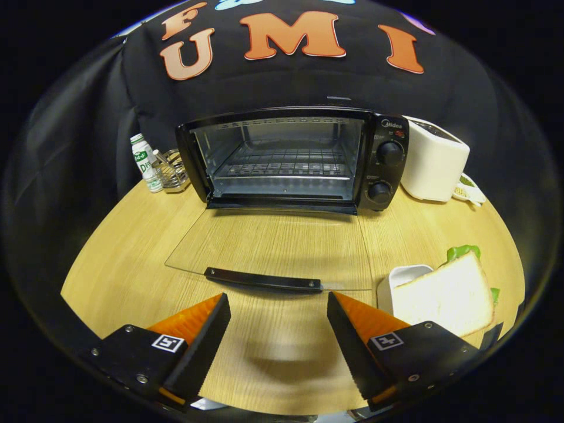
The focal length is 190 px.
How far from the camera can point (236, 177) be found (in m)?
0.34

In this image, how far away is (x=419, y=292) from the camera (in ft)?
0.55

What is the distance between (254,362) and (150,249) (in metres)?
0.28

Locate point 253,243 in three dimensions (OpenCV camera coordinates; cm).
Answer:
(-4.3, 5.5, 28.5)

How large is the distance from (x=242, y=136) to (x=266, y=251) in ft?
1.07

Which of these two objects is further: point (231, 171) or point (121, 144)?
point (121, 144)

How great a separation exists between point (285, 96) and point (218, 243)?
0.61 meters

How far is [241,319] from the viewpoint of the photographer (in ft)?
0.63

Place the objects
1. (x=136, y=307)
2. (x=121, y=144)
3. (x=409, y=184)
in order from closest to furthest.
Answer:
(x=136, y=307), (x=409, y=184), (x=121, y=144)

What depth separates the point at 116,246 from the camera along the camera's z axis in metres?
0.29

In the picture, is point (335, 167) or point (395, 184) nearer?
point (395, 184)

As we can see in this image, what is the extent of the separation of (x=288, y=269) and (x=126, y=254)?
0.31m

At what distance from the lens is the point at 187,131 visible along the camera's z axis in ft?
0.78

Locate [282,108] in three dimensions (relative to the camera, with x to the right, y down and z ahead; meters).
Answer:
(0.002, -0.146, 0.206)

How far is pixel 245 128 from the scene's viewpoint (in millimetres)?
421

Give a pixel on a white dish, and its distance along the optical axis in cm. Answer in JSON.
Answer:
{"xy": [403, 276], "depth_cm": 19.6}

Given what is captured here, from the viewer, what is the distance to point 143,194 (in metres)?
0.44

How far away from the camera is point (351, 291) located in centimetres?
21.2
